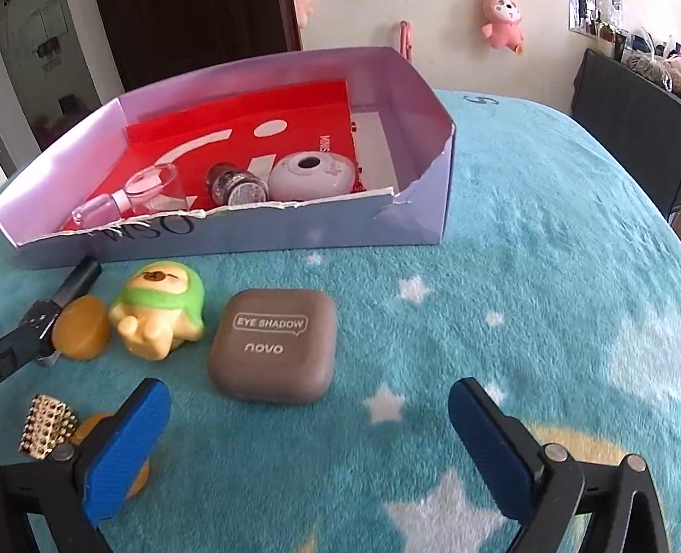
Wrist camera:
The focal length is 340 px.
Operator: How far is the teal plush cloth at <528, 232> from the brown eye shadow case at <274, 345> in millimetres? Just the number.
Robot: 158
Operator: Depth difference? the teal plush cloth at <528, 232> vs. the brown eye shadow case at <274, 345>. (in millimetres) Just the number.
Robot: 58
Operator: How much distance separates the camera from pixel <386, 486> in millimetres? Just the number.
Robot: 100
